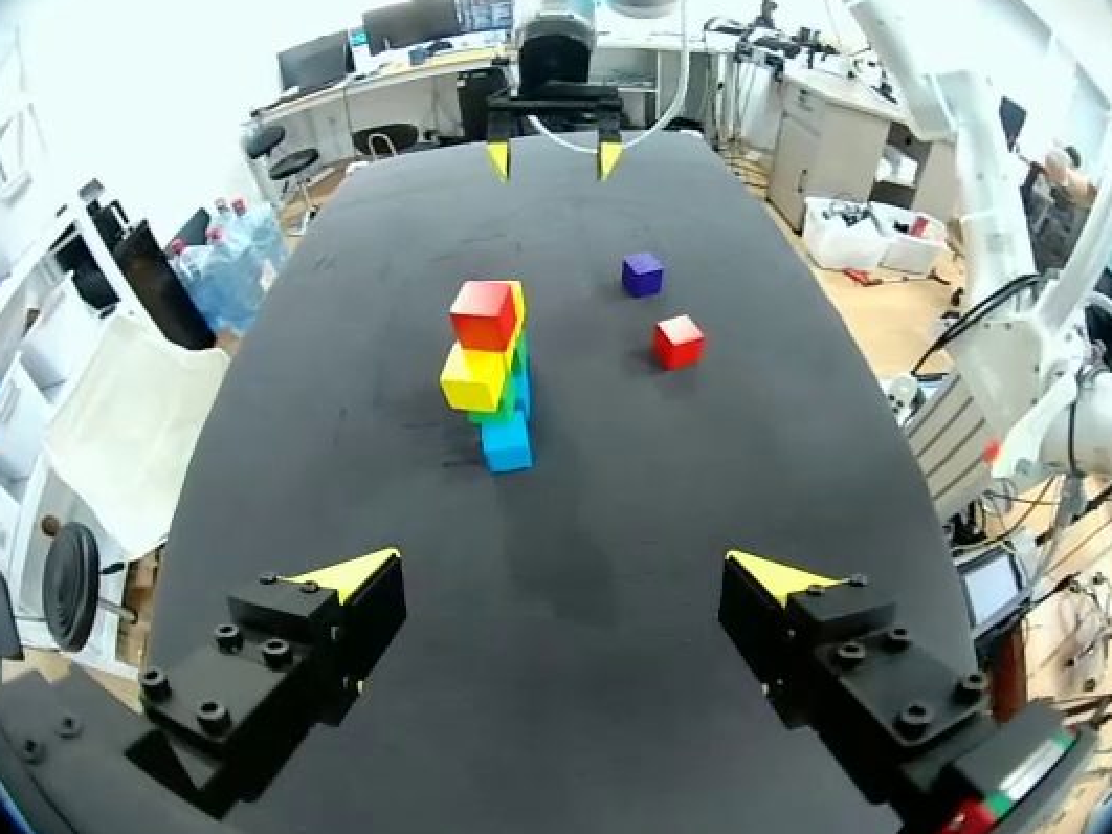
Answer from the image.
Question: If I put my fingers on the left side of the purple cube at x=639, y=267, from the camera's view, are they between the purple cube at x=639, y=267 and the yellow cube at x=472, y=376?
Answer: Yes.

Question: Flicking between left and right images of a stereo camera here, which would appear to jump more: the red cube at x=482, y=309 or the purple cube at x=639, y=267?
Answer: The red cube.

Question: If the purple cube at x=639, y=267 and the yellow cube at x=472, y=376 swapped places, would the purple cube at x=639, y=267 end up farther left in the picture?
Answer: Yes.

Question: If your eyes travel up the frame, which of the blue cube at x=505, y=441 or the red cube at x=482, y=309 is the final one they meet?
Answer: The red cube.

